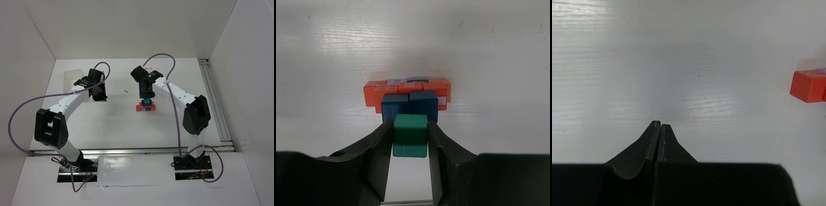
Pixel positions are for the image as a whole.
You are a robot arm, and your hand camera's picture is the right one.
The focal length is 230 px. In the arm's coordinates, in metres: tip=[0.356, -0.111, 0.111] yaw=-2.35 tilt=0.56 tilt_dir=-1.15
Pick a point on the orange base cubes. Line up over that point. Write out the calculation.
Orange base cubes: pixel (824, 87)
Where the gripper would land: (643, 85)
Offset right in the image: about 0.197 m
Offset up in the image: about -0.005 m
Image right, in the arm's axes = (cos(yaw), sin(yaw)) = (cos(-2.35), sin(-2.35)) = (-0.703, -0.711)
Image up, in the arm's axes = (-sin(yaw), cos(yaw)) = (0.711, -0.703)
Move = offset right * image right + offset up * image up = 0.197 * (-0.703, -0.711) + (-0.005) * (0.711, -0.703) = (-0.142, -0.137) m
New position = tip + move = (0.356, -0.111) + (-0.142, -0.137) = (0.214, -0.248) m
Length of the move = sqrt((-0.142)^2 + (-0.137)^2) = 0.197 m
Lined up before moving (within 0.02 m)? 0.197 >= 0.02, so no
